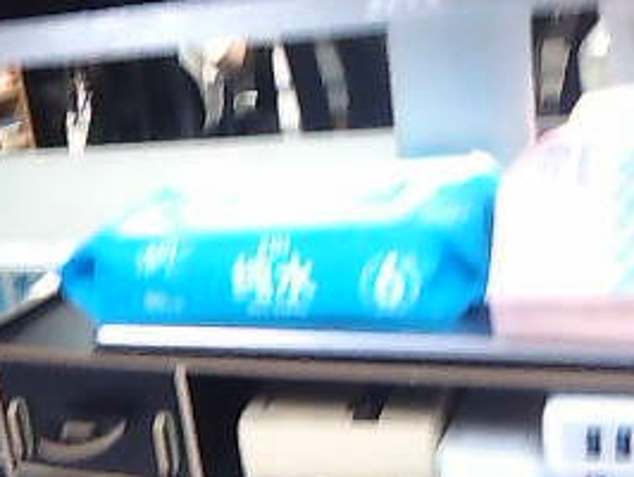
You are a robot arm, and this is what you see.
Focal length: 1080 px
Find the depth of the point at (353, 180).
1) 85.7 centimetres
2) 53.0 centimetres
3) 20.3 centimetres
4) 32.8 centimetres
2) 53.0 centimetres
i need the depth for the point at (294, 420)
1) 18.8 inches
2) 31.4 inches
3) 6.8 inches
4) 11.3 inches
1) 18.8 inches
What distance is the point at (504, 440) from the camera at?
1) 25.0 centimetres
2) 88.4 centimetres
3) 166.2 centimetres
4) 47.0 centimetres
4) 47.0 centimetres
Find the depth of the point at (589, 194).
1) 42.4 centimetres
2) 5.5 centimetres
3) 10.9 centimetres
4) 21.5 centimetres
1) 42.4 centimetres
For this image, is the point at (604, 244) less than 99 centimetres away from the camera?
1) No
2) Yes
2) Yes
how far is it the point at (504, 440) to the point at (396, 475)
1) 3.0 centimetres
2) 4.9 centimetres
2) 4.9 centimetres
